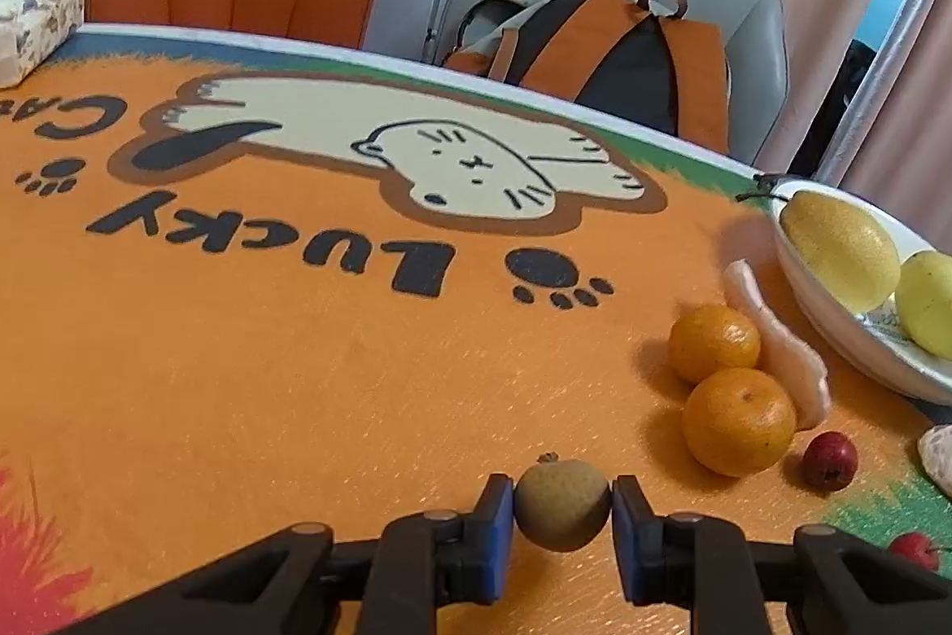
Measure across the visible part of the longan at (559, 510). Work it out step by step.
Physical span ≈ 2.4 cm
Opposite edges: (552, 551), (570, 459)
Span in the image = √((570 − 552)² + (551 − 459)²) = 94 px
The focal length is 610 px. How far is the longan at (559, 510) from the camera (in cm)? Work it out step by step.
Depth = focal length × physical span / span in the image = 610 × 2.4 / 94 = 15.6 cm
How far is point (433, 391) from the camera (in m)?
0.221
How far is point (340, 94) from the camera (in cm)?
37.7
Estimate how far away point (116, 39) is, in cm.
37.0
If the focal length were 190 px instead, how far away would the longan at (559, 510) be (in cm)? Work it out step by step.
Depth = focal length × physical span / span in the image = 190 × 2.4 / 94 = 4.9 cm
